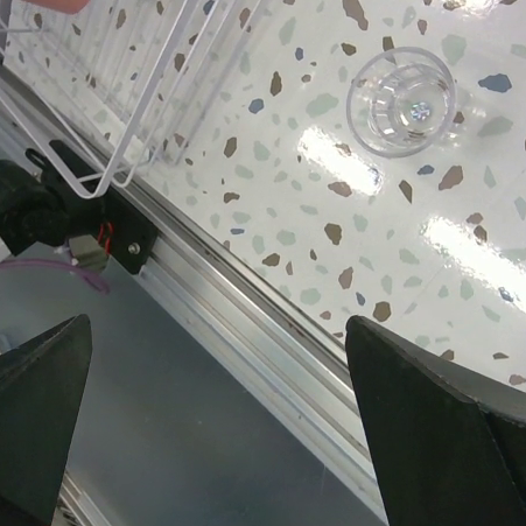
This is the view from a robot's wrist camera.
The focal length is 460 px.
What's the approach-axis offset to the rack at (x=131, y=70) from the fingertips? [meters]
0.391 m.
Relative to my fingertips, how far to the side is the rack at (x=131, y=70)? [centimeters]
9.5 cm left.
